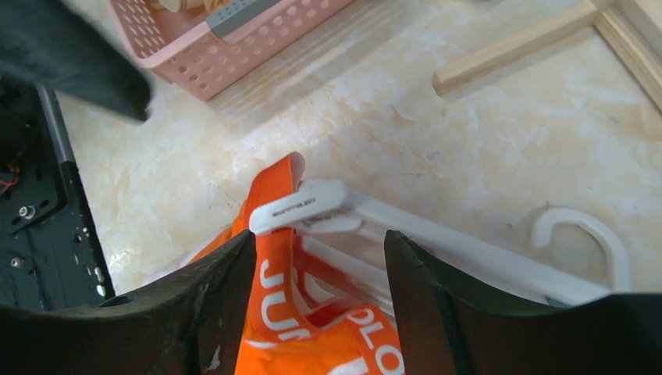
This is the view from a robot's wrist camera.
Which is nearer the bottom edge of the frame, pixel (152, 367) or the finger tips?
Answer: pixel (152, 367)
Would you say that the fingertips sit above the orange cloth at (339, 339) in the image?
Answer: yes
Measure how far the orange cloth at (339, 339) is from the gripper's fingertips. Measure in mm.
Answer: 110
